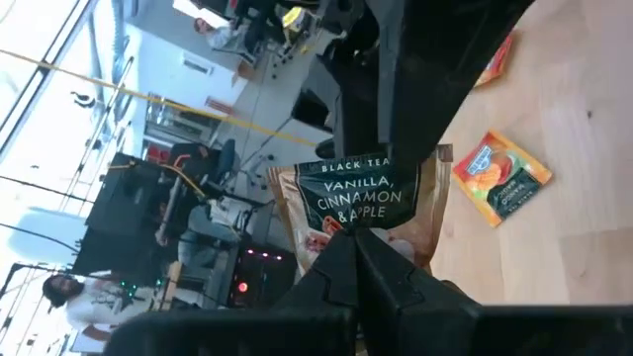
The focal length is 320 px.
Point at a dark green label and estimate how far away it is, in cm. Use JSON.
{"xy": [361, 193], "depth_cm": 11.5}
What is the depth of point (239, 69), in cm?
563.8
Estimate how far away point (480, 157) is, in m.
0.310
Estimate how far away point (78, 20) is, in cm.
411.9
